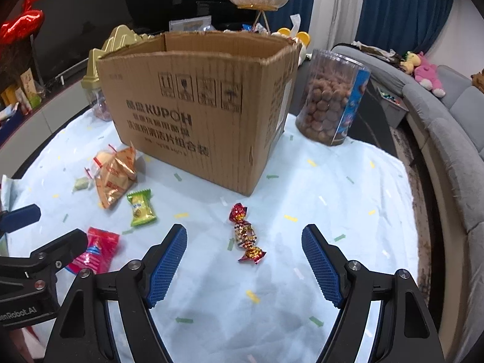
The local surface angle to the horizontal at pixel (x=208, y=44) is 87 deg.
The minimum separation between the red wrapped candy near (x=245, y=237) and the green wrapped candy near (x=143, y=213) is 0.08m.
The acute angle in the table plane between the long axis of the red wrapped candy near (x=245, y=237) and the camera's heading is 23 deg.
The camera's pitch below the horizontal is 51 deg.
